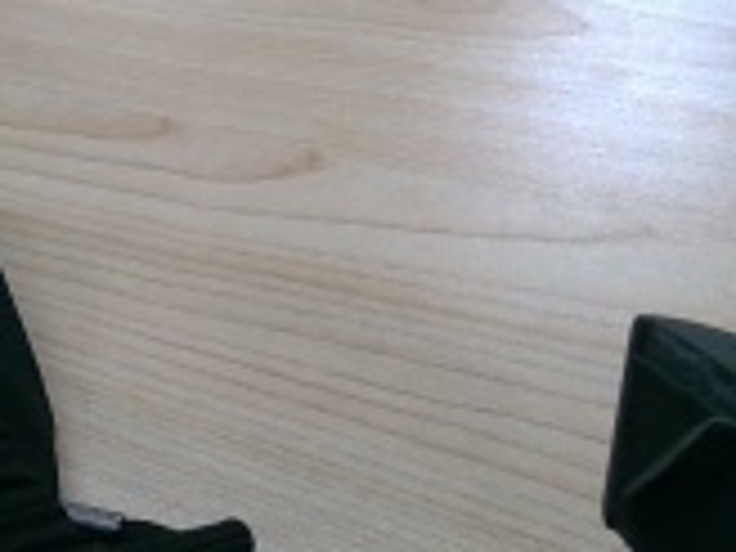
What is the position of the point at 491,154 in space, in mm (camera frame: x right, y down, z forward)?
(24, -25, 214)

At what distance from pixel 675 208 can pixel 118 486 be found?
0.397 ft

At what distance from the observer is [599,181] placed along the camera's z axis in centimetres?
21.0

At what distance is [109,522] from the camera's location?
142mm

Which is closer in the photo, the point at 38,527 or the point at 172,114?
the point at 38,527

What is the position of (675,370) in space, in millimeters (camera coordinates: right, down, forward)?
(25, 8, 90)

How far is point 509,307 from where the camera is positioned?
18.7 cm

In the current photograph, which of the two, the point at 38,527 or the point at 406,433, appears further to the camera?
the point at 406,433

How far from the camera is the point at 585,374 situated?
0.178m

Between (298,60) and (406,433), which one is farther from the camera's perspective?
(298,60)

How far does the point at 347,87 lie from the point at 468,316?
0.221 feet

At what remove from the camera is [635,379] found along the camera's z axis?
9.3cm

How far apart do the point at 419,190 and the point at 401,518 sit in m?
0.073

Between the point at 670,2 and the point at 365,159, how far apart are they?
0.302ft

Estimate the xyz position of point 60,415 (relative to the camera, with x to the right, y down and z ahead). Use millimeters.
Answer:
(-53, 24, 162)

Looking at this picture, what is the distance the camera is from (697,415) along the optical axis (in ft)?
0.280

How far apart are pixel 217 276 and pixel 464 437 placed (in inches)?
2.14

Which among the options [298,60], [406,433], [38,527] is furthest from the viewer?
[298,60]

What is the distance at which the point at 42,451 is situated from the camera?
0.153 metres

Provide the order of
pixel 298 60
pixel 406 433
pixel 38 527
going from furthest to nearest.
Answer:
pixel 298 60 > pixel 406 433 > pixel 38 527

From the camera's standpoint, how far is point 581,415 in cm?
17.3

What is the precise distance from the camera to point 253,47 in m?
0.232

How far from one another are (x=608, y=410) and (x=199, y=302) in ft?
0.239
